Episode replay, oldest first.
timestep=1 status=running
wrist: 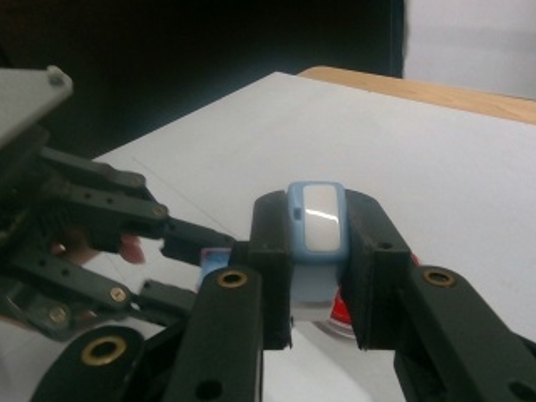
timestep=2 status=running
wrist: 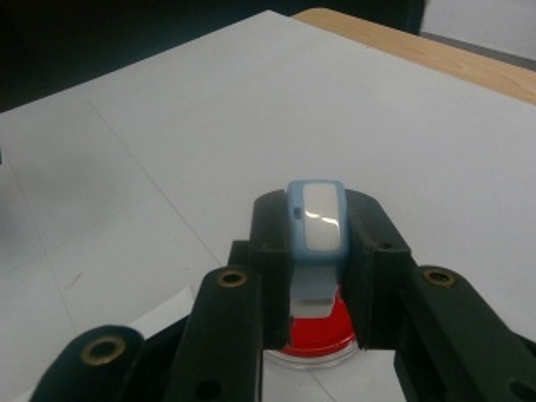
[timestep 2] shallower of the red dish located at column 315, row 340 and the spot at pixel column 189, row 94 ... The red dish located at column 315, row 340
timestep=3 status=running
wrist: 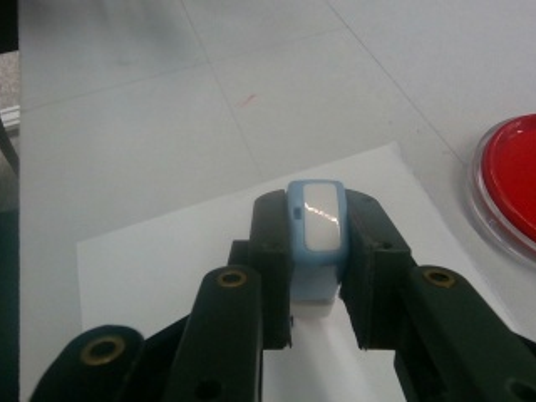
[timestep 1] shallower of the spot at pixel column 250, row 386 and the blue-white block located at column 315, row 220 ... The spot at pixel column 250, row 386
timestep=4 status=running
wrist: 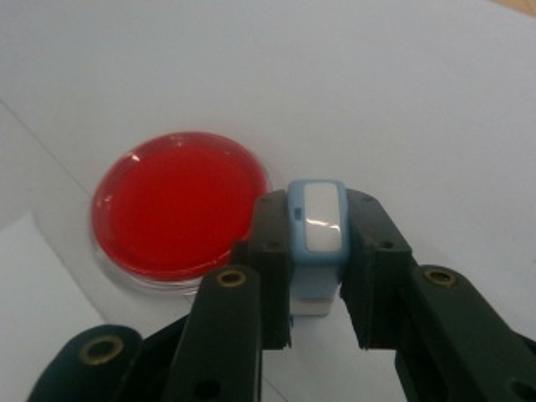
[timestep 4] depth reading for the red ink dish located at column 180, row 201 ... 6.3 inches
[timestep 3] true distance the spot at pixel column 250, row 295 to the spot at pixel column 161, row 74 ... 7.2 inches
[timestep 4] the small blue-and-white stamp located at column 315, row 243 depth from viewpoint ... 3.4 inches
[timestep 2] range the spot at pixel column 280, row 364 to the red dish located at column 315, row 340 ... 1.0 inches
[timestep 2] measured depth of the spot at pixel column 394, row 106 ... 13.2 inches
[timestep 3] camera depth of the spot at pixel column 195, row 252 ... 6.0 inches
